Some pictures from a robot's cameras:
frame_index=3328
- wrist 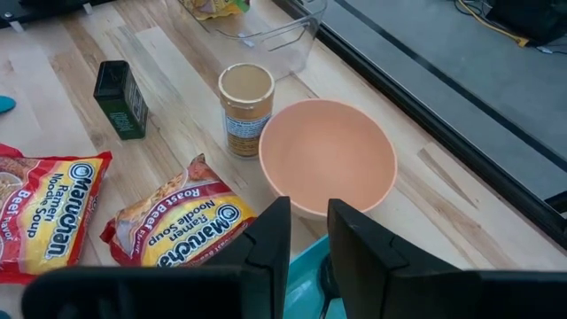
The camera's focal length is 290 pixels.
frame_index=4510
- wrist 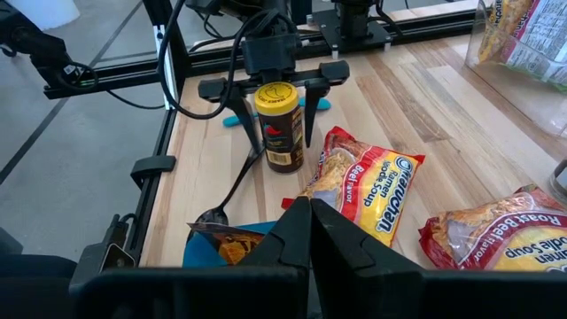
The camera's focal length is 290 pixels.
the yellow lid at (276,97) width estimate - 47mm
